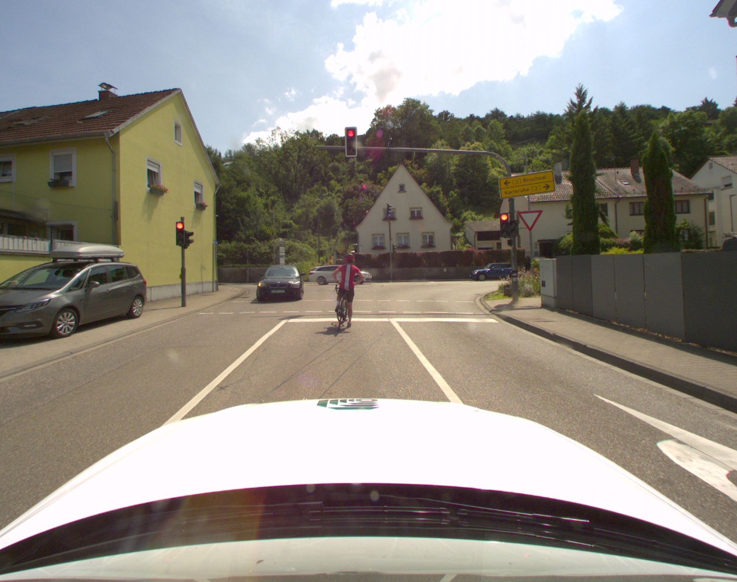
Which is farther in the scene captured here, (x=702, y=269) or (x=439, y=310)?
(x=439, y=310)

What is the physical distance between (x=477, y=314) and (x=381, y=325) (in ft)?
11.0

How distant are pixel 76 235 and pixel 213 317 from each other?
10.5 m

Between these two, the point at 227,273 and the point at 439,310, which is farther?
the point at 227,273

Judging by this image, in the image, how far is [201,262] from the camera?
18.8 metres

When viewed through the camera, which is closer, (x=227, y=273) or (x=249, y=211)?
(x=227, y=273)

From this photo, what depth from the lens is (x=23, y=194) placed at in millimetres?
12957

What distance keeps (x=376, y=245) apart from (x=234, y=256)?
14.5 meters

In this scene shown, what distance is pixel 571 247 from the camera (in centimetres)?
1166

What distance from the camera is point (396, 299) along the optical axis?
14.4 metres

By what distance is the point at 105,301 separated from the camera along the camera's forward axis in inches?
354

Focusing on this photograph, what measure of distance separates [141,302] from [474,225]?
170ft

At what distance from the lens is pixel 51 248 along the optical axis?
32.3 feet

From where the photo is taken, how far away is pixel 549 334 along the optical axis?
7562mm

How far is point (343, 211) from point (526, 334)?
205 ft

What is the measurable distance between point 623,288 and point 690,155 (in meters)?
102

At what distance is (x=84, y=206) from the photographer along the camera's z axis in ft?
41.5

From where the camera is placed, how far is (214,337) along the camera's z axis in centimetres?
763

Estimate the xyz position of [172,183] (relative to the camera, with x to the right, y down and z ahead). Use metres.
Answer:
(-8.95, -4.85, 15.95)

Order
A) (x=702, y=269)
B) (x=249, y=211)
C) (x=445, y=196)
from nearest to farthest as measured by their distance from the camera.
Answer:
(x=702, y=269) → (x=249, y=211) → (x=445, y=196)

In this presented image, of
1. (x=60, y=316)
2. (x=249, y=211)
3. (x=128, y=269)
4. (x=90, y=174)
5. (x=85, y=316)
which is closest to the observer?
(x=60, y=316)

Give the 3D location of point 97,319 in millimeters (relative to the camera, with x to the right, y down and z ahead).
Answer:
(-6673, 682, 8742)

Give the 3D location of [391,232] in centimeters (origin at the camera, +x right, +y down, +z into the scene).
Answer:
(185, -520, 3267)
